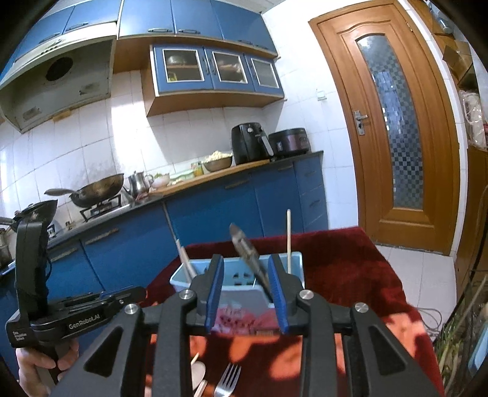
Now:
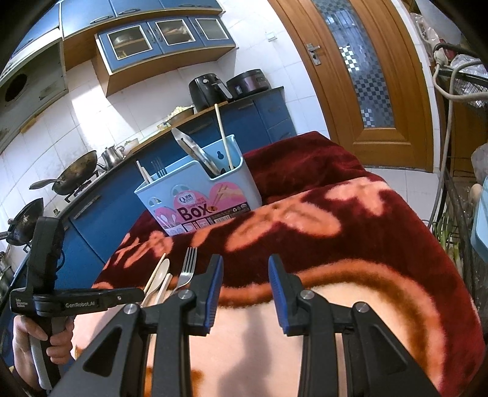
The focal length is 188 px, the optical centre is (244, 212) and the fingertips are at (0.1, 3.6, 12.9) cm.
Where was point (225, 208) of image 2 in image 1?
[272, 327]
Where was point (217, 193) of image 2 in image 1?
[268, 315]
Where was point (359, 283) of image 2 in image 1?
out of view
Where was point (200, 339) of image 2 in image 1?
out of view
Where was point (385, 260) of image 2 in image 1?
out of view
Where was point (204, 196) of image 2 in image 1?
[254, 315]
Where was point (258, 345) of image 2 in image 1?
out of view
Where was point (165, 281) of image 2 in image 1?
[200, 387]
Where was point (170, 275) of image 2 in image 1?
[205, 382]
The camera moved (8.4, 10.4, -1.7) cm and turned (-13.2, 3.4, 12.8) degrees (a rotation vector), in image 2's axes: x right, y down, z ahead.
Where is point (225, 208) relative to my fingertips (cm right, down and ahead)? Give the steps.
Same point in image 1: (272, 327)
Lens distortion: too large to triangulate
Depth by eye ≈ 28.4 cm
Right of the camera = (x - centre x) · depth / focal length = (225 - 244) · 28.4 / 188 = -2.9 cm
Down from the camera = (y - centre y) · depth / focal length = (208 - 212) · 28.4 / 188 = -0.6 cm
Offset = (right, down, depth) - fingertips = (-2.9, -0.6, 28.4) - (0.1, 3.6, 12.9) = (-3.0, -4.2, 15.5) cm
Would closing now pinch that exact spot? no
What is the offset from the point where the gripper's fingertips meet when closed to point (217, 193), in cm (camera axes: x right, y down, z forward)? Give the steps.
Same point in image 1: (268, 315)
Lens distortion: too large to triangulate
Depth by eye ≈ 26.9 cm
Right of the camera = (x - centre x) · depth / focal length = (217 - 244) · 26.9 / 188 = -3.9 cm
Down from the camera = (y - centre y) · depth / focal length = (193 - 212) · 26.9 / 188 = -2.7 cm
Offset = (right, down, depth) - fingertips = (-3.9, -2.7, 26.9) - (0.1, 3.6, 12.9) = (-4.0, -6.3, 14.0) cm
Would closing now pinch that exact spot? no
